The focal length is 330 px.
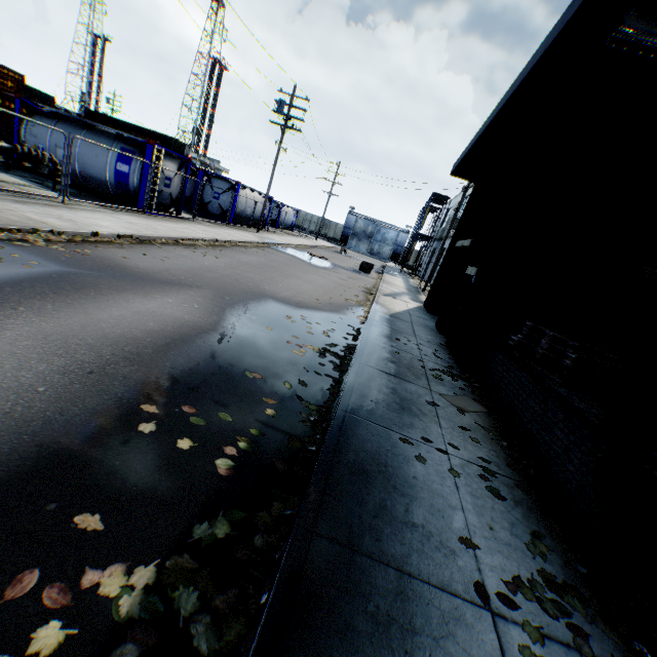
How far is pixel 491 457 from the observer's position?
4.33 meters

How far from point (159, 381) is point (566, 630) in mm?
4265

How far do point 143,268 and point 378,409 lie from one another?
21.4 feet

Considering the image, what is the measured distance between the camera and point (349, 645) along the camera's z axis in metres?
1.83

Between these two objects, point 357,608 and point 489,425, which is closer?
point 357,608

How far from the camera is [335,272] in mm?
19281

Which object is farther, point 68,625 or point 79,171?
point 79,171

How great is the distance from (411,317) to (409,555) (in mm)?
10269

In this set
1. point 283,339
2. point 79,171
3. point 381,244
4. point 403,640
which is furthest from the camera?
point 381,244

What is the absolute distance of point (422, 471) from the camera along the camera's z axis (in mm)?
3545

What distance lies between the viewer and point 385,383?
5512 millimetres

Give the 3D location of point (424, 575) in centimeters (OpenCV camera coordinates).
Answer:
(70, 179, 238)

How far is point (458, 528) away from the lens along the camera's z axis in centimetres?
294

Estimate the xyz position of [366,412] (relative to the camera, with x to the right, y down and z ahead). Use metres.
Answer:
(0.51, 1.11, 4.38)

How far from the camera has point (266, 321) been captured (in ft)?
23.2

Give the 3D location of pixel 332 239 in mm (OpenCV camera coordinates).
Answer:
(664, -16413, 60719)

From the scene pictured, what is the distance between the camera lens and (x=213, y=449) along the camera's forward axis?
3.14 m

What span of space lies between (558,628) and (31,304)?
6.64 metres

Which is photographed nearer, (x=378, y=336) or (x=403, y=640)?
(x=403, y=640)

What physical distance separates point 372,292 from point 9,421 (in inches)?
586

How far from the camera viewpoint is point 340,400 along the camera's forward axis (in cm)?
443

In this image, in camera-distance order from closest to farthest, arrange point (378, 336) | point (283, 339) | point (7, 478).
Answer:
point (7, 478)
point (283, 339)
point (378, 336)

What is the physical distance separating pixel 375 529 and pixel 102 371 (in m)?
3.30
